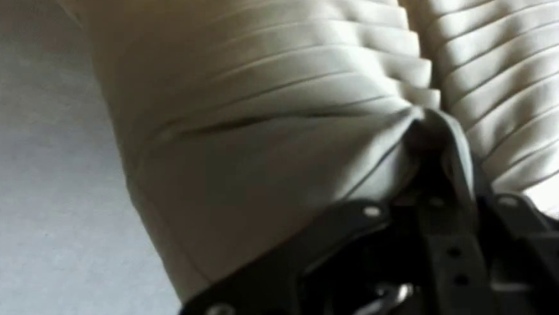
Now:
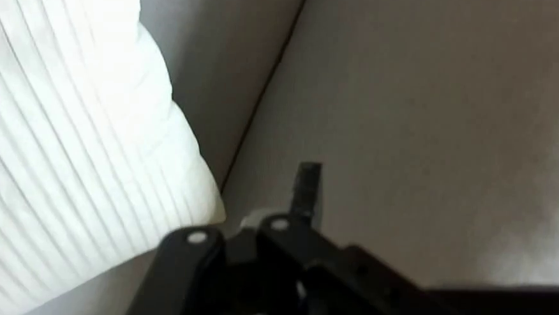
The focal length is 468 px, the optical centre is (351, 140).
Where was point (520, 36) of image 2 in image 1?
out of view
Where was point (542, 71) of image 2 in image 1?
out of view
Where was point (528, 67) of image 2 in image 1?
out of view
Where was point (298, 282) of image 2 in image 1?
on the gripper
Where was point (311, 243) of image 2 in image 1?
on the gripper
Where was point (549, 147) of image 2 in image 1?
out of view
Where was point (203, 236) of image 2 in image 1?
on the gripper
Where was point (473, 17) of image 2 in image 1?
out of view
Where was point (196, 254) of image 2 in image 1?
on the gripper
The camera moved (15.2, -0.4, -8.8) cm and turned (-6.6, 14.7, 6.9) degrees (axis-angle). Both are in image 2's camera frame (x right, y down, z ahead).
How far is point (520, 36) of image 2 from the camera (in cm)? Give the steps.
Same point in image 1: out of view, so can't triangulate
Estimated depth: about 41.3 cm
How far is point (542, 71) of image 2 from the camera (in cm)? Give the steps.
Same point in image 1: out of view, so can't triangulate
Estimated depth: about 39.7 cm
